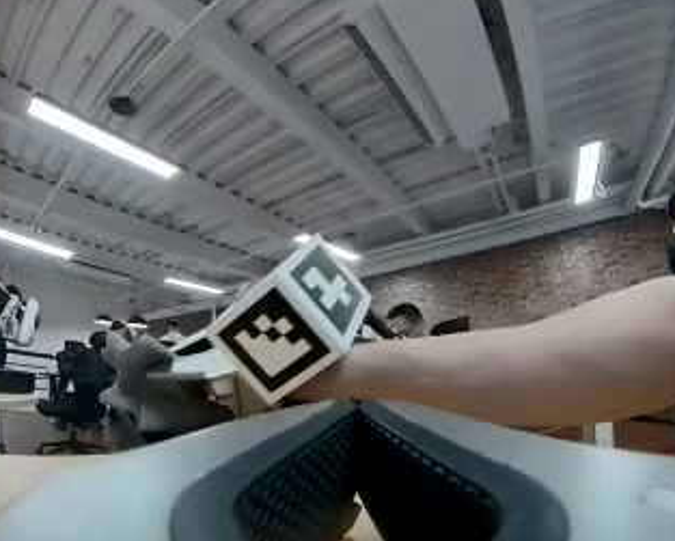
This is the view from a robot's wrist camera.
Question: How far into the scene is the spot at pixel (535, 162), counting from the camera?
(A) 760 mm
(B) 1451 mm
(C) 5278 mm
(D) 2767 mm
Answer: D

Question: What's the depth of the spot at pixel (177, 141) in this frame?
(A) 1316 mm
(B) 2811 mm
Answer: B

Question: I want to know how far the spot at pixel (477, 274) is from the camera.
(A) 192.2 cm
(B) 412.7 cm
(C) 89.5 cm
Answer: B

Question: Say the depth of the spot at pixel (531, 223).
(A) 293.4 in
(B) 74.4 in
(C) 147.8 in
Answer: C

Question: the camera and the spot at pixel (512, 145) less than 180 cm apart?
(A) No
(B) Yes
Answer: A

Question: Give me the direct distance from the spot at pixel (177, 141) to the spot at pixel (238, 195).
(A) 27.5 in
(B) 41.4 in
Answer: B

